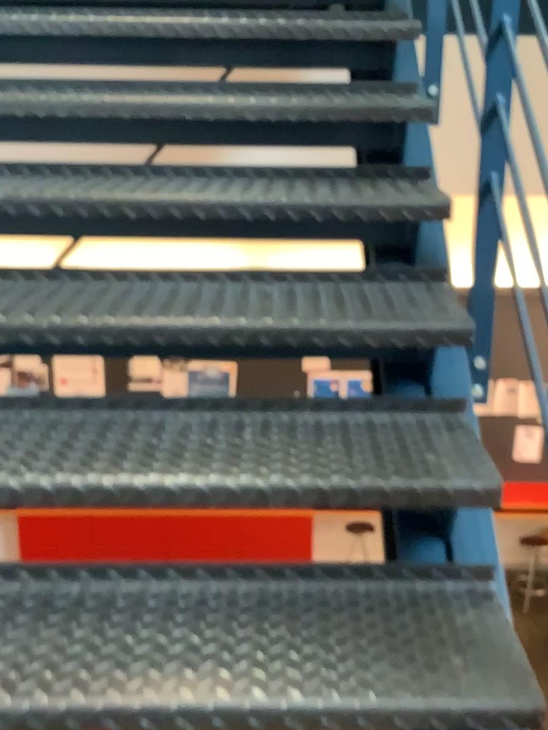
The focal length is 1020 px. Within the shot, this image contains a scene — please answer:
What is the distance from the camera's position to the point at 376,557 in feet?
5.64

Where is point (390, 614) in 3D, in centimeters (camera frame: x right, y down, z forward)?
(16, 35, 143)

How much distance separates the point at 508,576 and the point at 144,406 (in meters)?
0.66

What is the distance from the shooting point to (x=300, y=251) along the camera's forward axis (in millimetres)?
2029

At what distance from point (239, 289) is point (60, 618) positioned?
0.72 meters

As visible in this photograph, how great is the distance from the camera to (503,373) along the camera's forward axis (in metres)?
1.68

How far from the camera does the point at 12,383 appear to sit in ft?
5.79

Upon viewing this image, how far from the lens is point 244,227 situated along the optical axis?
2080 millimetres

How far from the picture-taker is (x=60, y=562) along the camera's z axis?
150 cm

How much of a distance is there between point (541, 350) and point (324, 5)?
1.58m

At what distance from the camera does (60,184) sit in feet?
7.15

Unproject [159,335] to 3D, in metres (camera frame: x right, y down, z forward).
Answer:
(-0.20, -0.05, 1.75)

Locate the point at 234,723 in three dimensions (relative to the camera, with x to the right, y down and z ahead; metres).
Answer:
(-0.05, 0.43, 1.21)

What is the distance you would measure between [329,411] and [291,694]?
558 millimetres

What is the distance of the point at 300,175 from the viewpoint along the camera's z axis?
2221mm

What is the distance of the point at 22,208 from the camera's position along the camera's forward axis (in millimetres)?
2094

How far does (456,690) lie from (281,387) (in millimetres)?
689
